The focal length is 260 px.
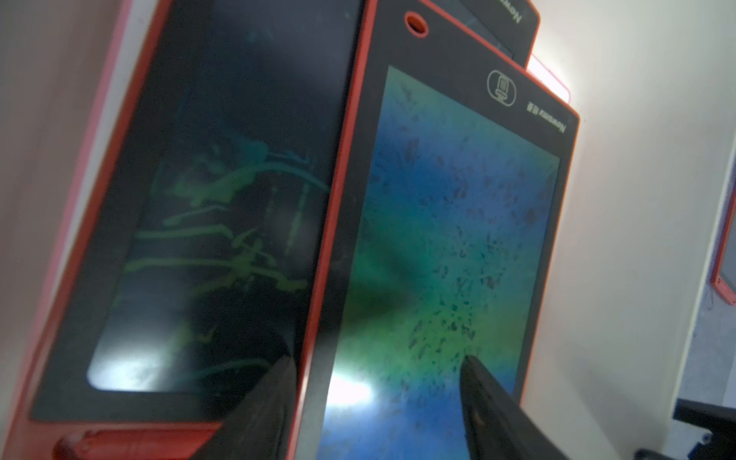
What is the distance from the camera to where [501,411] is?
0.222 ft

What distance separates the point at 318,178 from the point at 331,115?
2.2 centimetres

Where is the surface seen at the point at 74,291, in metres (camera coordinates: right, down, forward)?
(-0.080, 0.016, 0.070)

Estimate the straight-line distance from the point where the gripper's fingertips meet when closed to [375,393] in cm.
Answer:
1.6

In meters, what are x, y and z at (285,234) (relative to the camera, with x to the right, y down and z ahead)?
(-0.030, 0.002, 0.091)

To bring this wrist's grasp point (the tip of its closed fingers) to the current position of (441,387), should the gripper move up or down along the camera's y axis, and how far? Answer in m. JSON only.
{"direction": "down", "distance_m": 0.018}

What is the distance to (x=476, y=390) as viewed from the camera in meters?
0.080

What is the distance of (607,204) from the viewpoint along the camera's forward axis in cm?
15.1

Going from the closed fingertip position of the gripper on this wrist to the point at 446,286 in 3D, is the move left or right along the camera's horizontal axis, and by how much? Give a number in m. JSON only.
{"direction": "right", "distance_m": 0.033}

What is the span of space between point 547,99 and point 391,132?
92 mm

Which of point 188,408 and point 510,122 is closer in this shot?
point 188,408

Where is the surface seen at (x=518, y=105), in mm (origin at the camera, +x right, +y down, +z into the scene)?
(71, -55, 125)

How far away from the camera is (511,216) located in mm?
128

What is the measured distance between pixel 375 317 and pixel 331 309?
0.018m

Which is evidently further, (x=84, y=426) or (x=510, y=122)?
(x=510, y=122)

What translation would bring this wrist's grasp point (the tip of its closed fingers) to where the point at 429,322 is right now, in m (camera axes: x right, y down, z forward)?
(0.025, -0.012, 0.017)

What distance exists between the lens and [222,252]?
83 mm

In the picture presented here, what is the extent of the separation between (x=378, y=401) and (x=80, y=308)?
101mm

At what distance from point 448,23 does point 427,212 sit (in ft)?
0.241

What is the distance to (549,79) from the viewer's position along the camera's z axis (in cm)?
16.5

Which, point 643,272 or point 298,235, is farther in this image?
point 643,272

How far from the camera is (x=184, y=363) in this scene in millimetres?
81

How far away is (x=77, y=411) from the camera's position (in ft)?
0.237

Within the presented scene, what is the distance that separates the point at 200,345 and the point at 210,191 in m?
0.046

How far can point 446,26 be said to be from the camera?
4.17 inches
